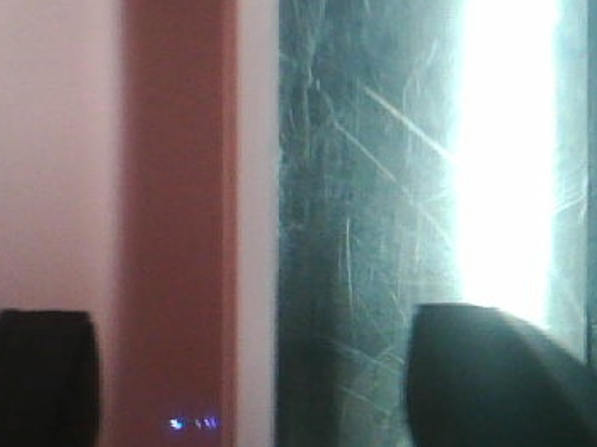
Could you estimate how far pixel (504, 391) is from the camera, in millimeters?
~91 mm.
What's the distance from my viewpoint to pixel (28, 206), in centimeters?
~18.7 cm.
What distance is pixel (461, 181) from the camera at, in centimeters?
~19.5 cm.
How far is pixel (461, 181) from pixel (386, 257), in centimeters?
~2.5 cm.
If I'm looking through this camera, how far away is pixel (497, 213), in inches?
~7.7 in.
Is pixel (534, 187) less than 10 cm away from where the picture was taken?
No.
